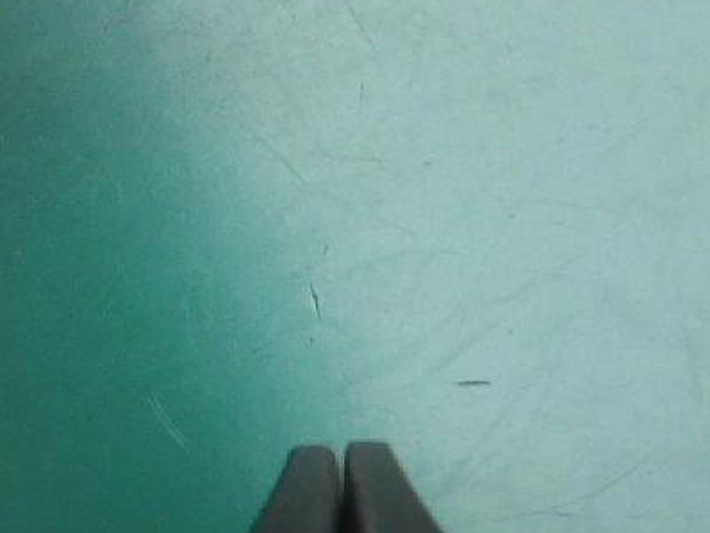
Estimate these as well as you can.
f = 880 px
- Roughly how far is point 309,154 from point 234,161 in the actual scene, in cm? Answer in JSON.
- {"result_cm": 1.9}
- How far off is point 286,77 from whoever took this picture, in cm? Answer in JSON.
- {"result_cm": 23.3}
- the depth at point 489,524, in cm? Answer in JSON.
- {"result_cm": 19.5}
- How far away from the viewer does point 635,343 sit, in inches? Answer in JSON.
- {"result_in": 8.2}
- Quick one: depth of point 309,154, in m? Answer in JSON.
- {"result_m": 0.226}
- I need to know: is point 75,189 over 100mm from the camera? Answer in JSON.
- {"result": true}
